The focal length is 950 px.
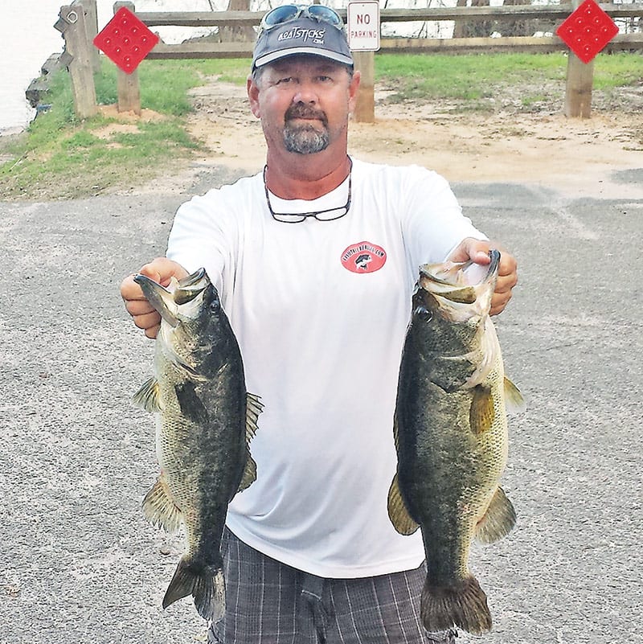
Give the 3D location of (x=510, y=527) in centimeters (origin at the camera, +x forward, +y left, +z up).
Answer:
(238, -48, -51)

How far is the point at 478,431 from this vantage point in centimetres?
219

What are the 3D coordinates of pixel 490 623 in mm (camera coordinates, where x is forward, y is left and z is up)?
(2400, -428, -762)

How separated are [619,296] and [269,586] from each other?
5.48m

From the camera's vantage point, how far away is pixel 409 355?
2164mm

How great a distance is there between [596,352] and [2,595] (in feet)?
13.5

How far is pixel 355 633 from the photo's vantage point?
261 cm

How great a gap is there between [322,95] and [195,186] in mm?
8701

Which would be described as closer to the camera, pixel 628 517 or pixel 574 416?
pixel 628 517

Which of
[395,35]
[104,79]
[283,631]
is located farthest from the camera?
[395,35]

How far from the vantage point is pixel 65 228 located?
962 cm

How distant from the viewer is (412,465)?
227 cm

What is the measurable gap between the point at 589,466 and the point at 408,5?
103ft

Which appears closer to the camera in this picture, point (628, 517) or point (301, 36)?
point (301, 36)

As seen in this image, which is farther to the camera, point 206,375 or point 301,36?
point 301,36

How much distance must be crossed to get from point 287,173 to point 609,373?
3.96 metres

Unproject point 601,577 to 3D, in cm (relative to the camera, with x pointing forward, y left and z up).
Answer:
(407, -120, -110)

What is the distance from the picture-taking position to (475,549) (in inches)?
171

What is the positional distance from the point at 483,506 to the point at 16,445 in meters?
3.57

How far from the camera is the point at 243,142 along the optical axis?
13.9m

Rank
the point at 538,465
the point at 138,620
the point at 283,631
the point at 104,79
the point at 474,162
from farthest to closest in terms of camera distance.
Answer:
1. the point at 104,79
2. the point at 474,162
3. the point at 538,465
4. the point at 138,620
5. the point at 283,631

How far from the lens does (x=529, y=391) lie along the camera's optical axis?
5.80 m

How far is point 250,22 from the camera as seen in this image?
14570 mm
